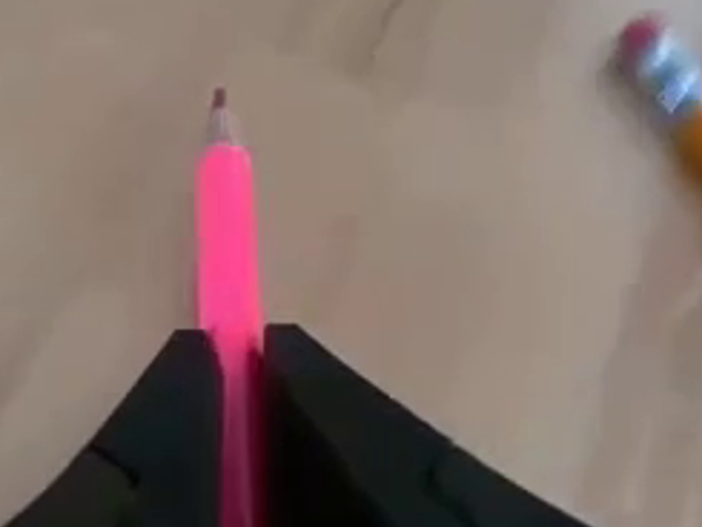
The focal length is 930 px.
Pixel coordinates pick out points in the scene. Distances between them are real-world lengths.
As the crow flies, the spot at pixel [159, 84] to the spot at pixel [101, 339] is 4.7 cm.
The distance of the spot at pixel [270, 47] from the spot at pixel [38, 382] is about 7.1 cm.
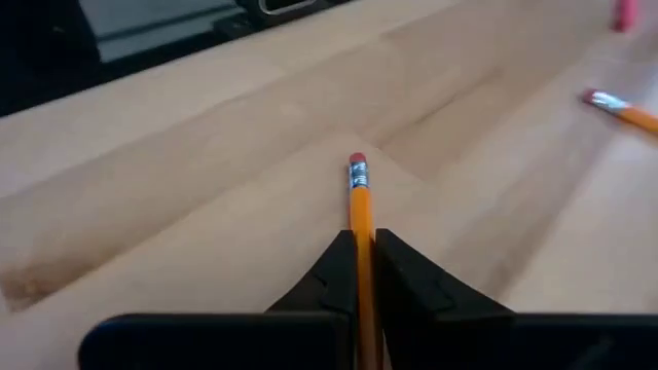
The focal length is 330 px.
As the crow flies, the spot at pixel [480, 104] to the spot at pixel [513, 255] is 8.8 cm.
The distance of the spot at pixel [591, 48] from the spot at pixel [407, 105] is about 16.2 cm.
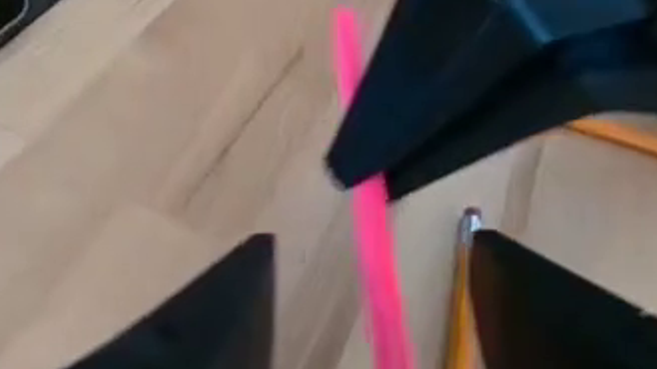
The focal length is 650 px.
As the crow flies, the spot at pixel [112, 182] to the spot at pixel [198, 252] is 4.4 cm.
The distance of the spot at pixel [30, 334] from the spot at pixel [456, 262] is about 14.6 cm.
